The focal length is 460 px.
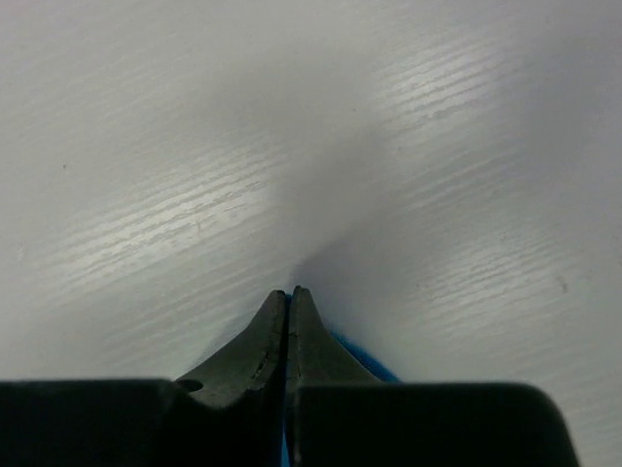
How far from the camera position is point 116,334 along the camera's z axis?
0.17m

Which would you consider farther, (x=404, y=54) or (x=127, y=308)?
(x=127, y=308)

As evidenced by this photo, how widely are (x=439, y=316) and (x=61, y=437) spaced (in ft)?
0.47

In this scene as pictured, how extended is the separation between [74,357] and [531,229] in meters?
0.17

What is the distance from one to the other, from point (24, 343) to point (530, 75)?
0.667 ft

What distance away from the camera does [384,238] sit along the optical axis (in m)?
0.15

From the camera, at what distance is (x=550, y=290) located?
15.6 centimetres

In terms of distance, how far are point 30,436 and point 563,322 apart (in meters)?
0.17

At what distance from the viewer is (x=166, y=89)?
0.15 meters

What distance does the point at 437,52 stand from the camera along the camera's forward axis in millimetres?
141

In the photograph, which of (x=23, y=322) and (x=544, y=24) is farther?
(x=23, y=322)

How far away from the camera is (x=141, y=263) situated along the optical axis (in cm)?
16.2

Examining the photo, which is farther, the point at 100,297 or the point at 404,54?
the point at 100,297

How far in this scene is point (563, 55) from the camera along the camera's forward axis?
0.458 feet

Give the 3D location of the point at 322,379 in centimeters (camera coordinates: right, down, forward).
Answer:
(0.2, 2.5, 7.8)

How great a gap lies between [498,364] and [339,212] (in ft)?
0.26

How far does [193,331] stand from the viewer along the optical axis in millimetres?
167

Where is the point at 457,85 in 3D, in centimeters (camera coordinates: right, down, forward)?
(4.6, -4.6, 14.3)

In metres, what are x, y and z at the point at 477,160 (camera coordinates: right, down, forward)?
(0.054, -0.024, 0.148)

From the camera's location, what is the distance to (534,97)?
0.468 ft

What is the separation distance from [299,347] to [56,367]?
0.421ft
